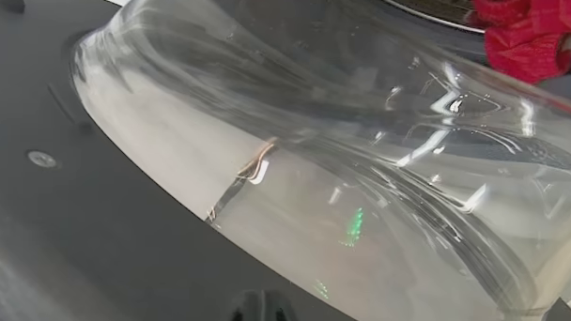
Prompt: How far does the point at (470, 3) lie from the point of view of this shot?
Response: 429 millimeters.

Prompt: Please give distance of the point at (464, 20) from the point at (439, 4).
Response: 25 millimeters.

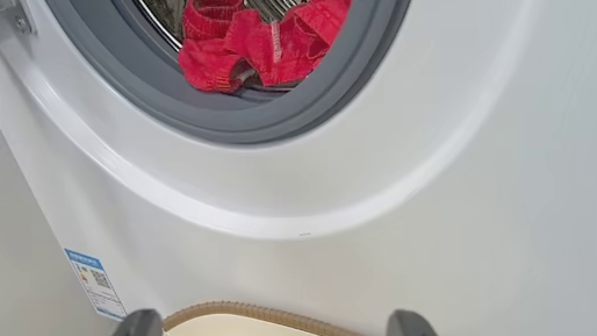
Prompt: How far does the point at (533, 279) lie from the point of view of this shot?
Response: 370 millimeters.

Prompt: Please give distance of the point at (495, 65) from the point at (268, 72).
Response: 214 millimeters.

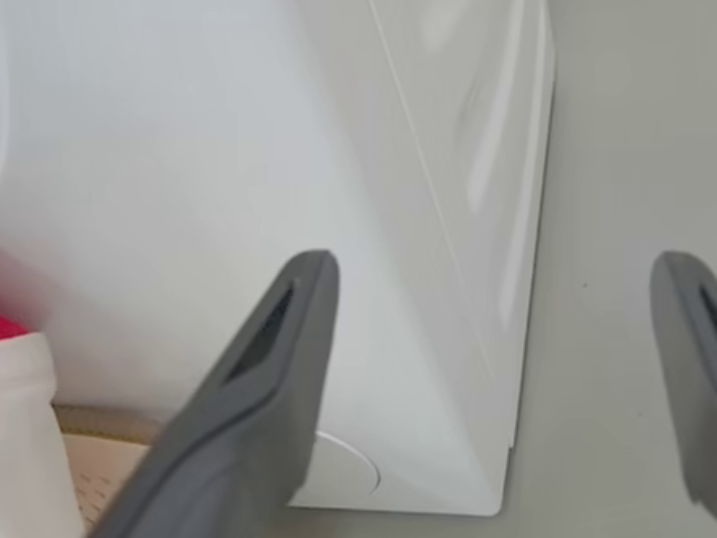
Prompt: How far does the point at (129, 306) lie from the point of view of this shot?
Response: 340 millimeters.

Prompt: Please give distance of the point at (183, 215) from the point at (129, 306).
Response: 71 millimeters.

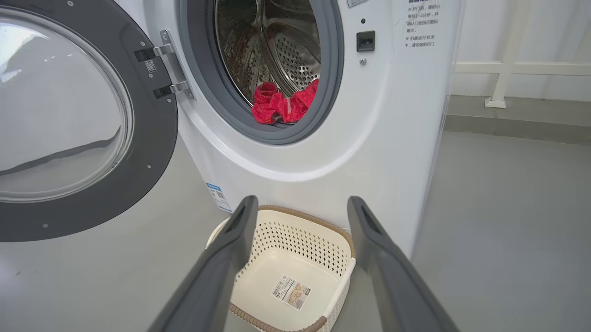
Prompt: How far does the drum at (276, 41) lie from the point of view of this shot?
Response: 650 millimeters.

Prompt: Please give distance of the white wall at (531, 28) from the point at (323, 194).
Response: 1020 millimeters.

